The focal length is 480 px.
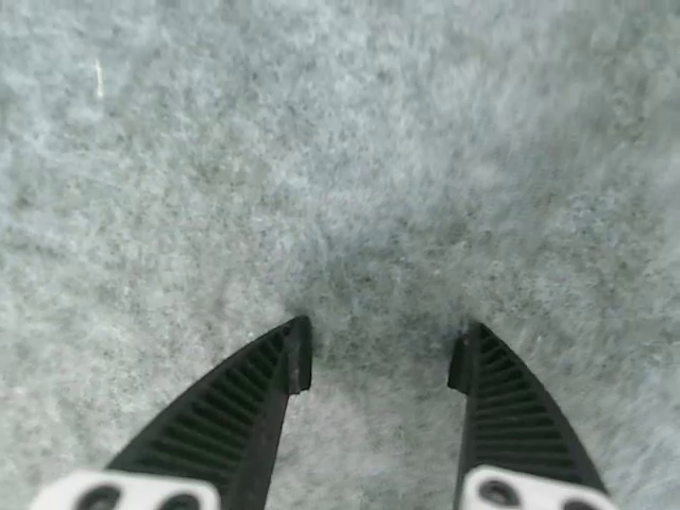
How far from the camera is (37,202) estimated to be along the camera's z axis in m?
0.11

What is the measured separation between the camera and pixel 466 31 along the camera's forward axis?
104 mm

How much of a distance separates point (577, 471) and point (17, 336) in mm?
123

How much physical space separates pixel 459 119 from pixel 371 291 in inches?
1.78

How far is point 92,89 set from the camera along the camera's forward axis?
0.10 meters

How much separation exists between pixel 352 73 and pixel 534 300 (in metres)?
0.07

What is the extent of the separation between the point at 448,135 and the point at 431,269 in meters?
0.03

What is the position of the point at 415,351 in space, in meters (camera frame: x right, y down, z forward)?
(0.017, 0.025, 0.123)

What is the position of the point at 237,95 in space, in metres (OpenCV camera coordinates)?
(-0.025, -0.035, 0.104)

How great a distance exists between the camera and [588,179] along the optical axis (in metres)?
0.11

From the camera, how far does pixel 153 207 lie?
110 millimetres

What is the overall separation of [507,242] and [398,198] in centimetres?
2.9

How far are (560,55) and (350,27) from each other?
47 millimetres

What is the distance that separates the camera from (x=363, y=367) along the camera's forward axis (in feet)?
0.41

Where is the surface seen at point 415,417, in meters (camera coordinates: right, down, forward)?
(0.017, 0.043, 0.128)

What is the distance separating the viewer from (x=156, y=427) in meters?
0.08

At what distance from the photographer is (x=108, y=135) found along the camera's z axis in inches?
4.13

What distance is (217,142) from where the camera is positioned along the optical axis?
0.350ft
